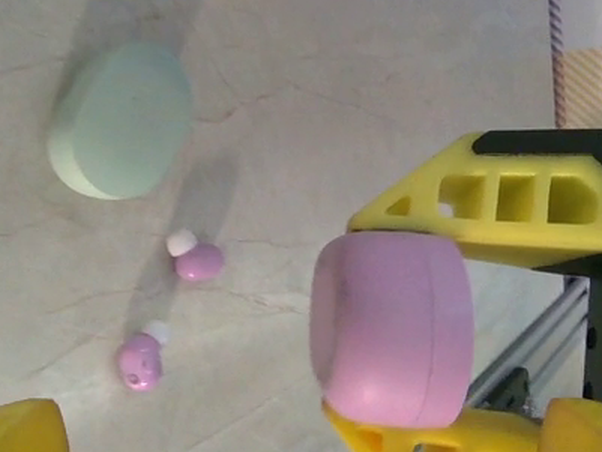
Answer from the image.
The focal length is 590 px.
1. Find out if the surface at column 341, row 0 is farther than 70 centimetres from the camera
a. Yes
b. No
b
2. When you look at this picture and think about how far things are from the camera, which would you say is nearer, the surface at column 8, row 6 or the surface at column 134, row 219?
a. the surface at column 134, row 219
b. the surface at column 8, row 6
b
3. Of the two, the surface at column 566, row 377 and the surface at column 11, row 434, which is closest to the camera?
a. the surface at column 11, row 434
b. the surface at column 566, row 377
a
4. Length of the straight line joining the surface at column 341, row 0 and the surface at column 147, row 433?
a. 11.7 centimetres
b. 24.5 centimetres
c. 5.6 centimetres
b
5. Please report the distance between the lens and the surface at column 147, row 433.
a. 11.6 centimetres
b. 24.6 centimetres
b
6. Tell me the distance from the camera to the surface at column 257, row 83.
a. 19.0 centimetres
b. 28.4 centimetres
b
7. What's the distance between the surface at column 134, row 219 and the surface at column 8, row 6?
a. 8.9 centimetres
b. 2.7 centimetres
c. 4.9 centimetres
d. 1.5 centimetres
a
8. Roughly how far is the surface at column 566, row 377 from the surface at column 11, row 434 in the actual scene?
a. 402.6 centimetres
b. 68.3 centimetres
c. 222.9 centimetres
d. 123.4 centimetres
b
